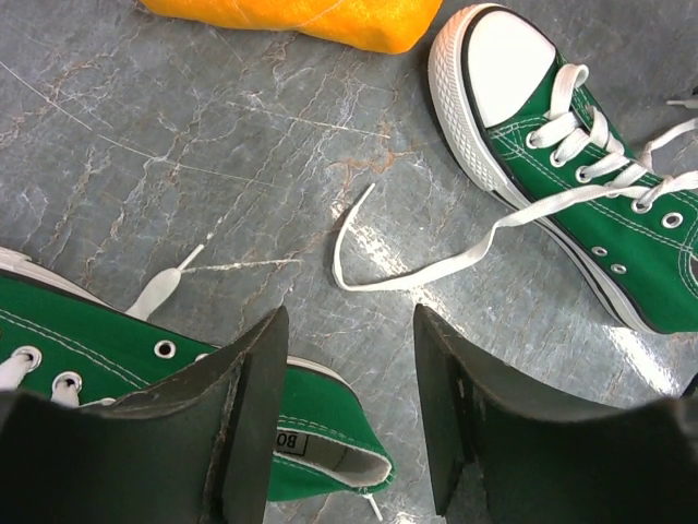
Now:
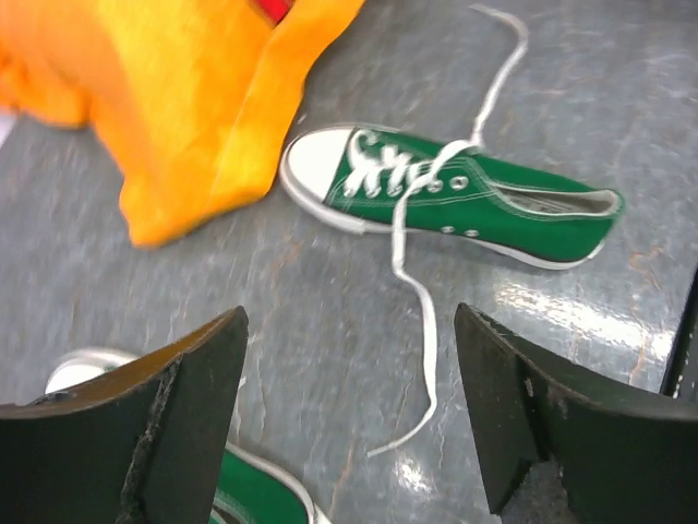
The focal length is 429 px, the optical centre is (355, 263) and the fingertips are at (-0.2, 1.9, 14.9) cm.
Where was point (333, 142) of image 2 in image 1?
[534, 55]
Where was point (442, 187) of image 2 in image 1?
[647, 211]
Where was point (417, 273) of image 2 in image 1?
[513, 267]
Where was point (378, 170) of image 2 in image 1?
[585, 141]
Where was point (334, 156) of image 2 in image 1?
[531, 76]
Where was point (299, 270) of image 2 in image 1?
[384, 191]
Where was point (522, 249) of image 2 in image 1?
[637, 305]
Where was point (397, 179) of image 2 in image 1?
[602, 166]
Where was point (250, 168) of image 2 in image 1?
[408, 4]
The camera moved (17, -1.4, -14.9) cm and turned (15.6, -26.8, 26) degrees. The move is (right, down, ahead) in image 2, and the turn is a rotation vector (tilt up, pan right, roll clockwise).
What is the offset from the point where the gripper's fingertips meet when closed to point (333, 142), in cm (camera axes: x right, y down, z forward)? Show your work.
Match in image 1: (534, 55)
Lens distortion: small
Without the rotation = (534, 55) rotated by (-15.6, 26.8, -26) degrees = (673, 32)
Parallax in x = 673 − 333 = 340 px
Pixels from centre = 673 − 355 = 318 px
Depth = (focal length × move right − pixels from centre × move ahead) ÷ parallax = (429 × 17 − 318 × (-14.9)) ÷ 340 = (7293 − (-4738.2)) ÷ 340 = 12031.2 ÷ 340 = 35.4 cm
Right of the camera = (x − centre x) × depth ÷ focal length = (333 − 355) × 35.4 ÷ 429 = -1.8 cm
Down from the camera = (y − centre y) × depth ÷ focal length = (142 − 263) × 35.4 ÷ 429 = -10.0 cm
From the fingertips = (right, down, depth) − fingertips = (-1.8, -10.0, 35.4) − (-0.2, 1.9, 14.9) = (-1.6, -11.9, 20.5) cm
Would the fingertips close on that exact spot? no
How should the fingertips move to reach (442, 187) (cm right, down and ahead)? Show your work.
Match in image 1: (647, 211)
Lens distortion: small
Without the rotation = (647, 211) rotated by (-15.6, 26.8, -26) degrees = (1007, 77)
Parallax in x = 1007 − 442 = 565 px
Pixels from centre = 1007 − 355 = 652 px
Depth = (focal length × move right − pixels from centre × move ahead) ÷ parallax = (429 × 17 − 652 × (-14.9)) ÷ 565 = (7293 − (-9714.8)) ÷ 565 = 17007.8 ÷ 565 = 30.1 cm
Right of the camera = (x − centre x) × depth ÷ focal length = (442 − 355) × 30.1 ÷ 429 = 6.1 cm
Down from the camera = (y − centre y) × depth ÷ focal length = (187 − 263) × 30.1 ÷ 429 = -5.3 cm
From the fingertips = (right, down, depth) − fingertips = (6.1, -5.3, 30.1) − (-0.2, 1.9, 14.9) = (6.3, -7.2, 15.2) cm
Would the fingertips close on that exact spot? no
